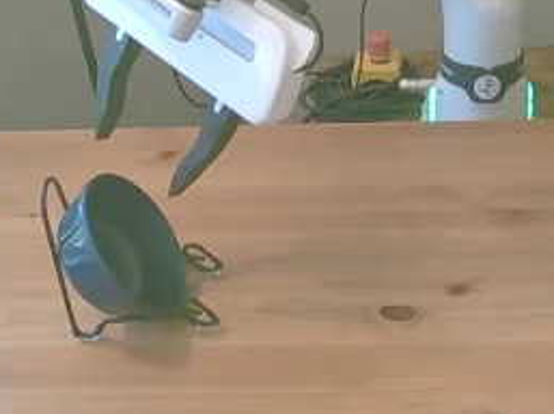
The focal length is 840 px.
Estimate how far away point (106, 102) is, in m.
0.684
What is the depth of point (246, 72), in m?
0.606
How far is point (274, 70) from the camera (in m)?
0.595
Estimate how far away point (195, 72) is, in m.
0.628
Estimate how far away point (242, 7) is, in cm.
59.9
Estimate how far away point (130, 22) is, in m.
0.649
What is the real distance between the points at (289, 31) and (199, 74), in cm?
8.2
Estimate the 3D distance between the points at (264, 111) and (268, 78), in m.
0.024
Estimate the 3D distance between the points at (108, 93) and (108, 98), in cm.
0.4
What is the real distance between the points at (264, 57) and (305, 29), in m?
0.035
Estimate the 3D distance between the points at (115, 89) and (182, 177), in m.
0.094
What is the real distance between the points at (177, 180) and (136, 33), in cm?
11.7
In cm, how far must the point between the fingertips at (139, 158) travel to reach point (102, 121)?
4.3
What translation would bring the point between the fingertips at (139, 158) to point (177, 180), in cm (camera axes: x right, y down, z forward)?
3.8, 1.8, -3.1
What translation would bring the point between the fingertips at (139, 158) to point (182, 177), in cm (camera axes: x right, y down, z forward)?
4.1, 1.6, -2.8
